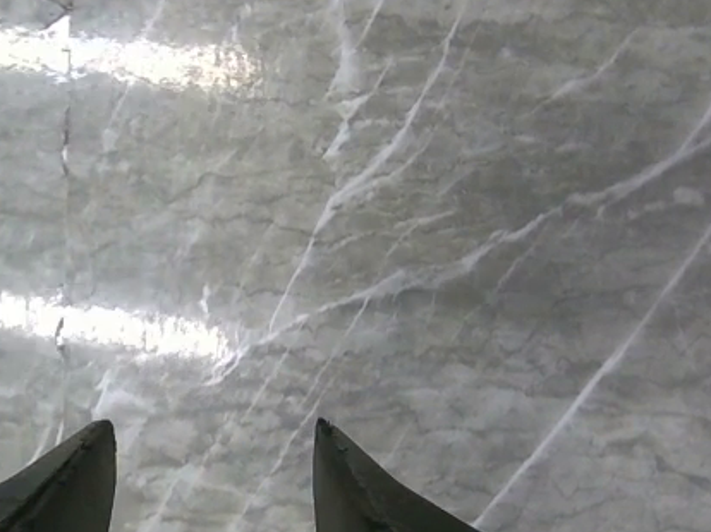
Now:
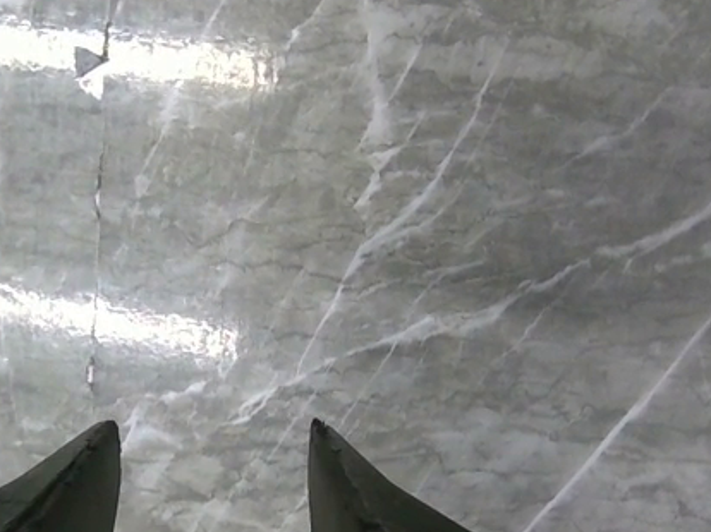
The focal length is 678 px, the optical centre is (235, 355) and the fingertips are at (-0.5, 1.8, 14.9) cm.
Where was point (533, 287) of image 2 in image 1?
[506, 237]
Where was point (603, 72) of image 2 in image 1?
[571, 14]
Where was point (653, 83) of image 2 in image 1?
[621, 24]
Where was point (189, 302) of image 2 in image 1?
[159, 260]
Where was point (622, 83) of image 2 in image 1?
[590, 24]
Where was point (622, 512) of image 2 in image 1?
[600, 468]
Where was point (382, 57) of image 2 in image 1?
[348, 2]
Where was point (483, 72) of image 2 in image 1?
[450, 16]
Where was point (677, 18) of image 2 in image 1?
out of view
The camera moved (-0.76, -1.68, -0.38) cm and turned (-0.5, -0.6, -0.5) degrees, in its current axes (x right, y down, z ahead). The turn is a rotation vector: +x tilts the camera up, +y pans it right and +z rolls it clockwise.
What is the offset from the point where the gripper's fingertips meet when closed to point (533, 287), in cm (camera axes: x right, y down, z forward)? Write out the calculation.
Same point in image 1: (506, 237)
Lens distortion: small
Corrected for the turn = (506, 237) rotated by (0.5, 0.6, 0.5) degrees = (516, 233)
Disparity in y = 233 − 287 = -54 px
Pixels from centre = 233 − 355 = -122 px
Depth = (focal length × move down − pixels from centre × move ahead) ÷ disparity = (678 × (-1.68) − (-122) × (-0.38)) ÷ (-54) = (-1139.04 − 46.36) ÷ (-54) = -1185.4 ÷ (-54) = 22.0 cm
Right of the camera = (x − centre x) × depth ÷ focal length = (533 − 235) × 22.0 ÷ 678 = 9.7 cm
Down from the camera = (y − centre y) × depth ÷ focal length = (287 − 355) × 22.0 ÷ 678 = -2.2 cm
From the fingertips = (right, down, depth) − fingertips = (9.7, -2.2, 22.0) − (-0.5, 1.8, 14.9) = (10.2, -4.0, 7.1) cm
Between the fingers? no
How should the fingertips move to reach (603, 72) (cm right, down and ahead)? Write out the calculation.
Same point in image 1: (571, 14)
Lens distortion: small
Corrected for the turn = (571, 14) rotated by (0.5, 0.6, 0.5) degrees = (584, 8)
Disparity in y = 8 − 72 = -64 px
Pixels from centre = 8 − 355 = -347 px
Depth = (focal length × move down − pixels from centre × move ahead) ÷ disparity = (678 × (-1.68) − (-347) × (-0.38)) ÷ (-64) = (-1139.04 − 131.86) ÷ (-64) = -1270.9 ÷ (-64) = 19.9 cm
Right of the camera ≈ 11.0 cm
Down from the camera ≈ -8.4 cm
From the fingertips = (right, down, depth) − fingertips = (11.0, -8.4, 19.9) − (-0.5, 1.8, 14.9) = (11.5, -10.2, 5.0) cm
Between the fingers? no
